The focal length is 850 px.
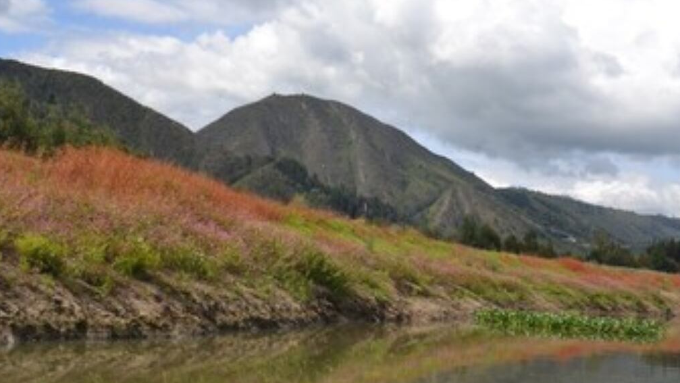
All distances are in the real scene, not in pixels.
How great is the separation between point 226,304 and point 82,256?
3.64 metres

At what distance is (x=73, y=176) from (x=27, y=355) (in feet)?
33.6

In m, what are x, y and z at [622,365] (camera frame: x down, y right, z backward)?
(3.18, 5.16, -15.78)

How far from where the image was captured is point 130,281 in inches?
629

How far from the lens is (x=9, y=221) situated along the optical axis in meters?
15.0

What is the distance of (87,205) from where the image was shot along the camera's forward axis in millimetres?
17502

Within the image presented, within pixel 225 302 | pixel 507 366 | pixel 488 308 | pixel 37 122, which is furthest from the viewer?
pixel 37 122

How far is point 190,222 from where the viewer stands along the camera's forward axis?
798 inches

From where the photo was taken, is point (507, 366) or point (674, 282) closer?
point (507, 366)

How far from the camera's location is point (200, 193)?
24.8m

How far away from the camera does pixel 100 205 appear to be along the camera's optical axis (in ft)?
58.2

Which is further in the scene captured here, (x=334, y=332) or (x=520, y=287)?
(x=520, y=287)

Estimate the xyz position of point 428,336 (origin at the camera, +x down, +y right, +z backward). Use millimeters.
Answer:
(3454, 2086, -20294)

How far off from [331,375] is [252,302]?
23.7 ft

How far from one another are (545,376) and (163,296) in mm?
7309

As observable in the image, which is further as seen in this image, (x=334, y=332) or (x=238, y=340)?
(x=334, y=332)

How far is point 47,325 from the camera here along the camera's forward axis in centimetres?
1318

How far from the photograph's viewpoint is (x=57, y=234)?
15.4 metres

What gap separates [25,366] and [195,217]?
36.9ft

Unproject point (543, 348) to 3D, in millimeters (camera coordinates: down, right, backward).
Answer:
(3391, 4389, -18575)

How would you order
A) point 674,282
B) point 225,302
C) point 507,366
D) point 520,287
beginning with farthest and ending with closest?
point 674,282 > point 520,287 > point 225,302 > point 507,366

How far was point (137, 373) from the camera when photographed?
1059cm

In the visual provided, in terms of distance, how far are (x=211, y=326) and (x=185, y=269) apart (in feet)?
5.47
